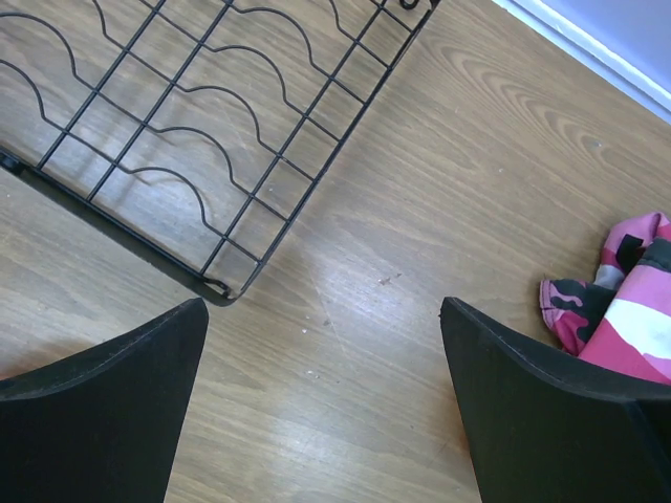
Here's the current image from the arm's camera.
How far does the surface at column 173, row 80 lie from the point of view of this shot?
30.7 centimetres
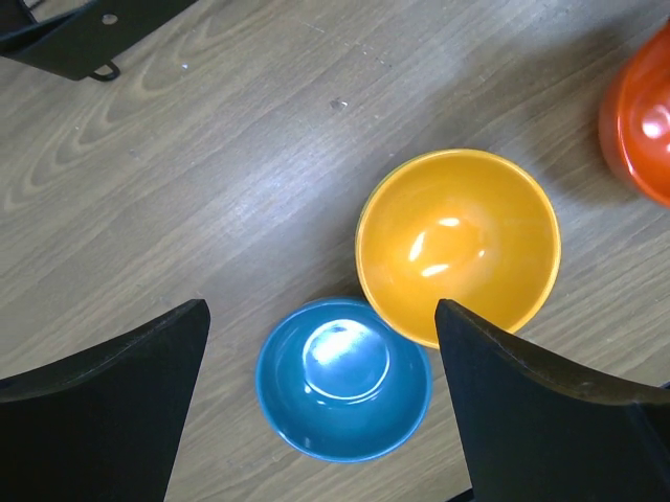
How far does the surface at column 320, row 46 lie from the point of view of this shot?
27.3 centimetres
